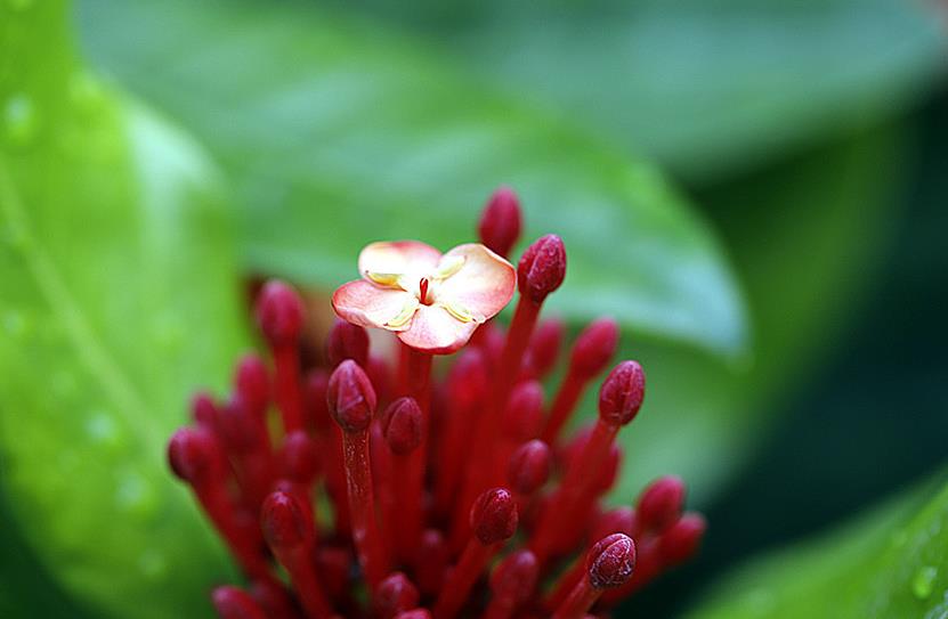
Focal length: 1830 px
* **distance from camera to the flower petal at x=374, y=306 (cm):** 16
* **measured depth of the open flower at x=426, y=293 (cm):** 17
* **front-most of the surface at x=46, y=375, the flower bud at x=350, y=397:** flower bud at x=350, y=397
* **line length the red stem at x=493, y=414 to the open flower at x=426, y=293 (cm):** 2
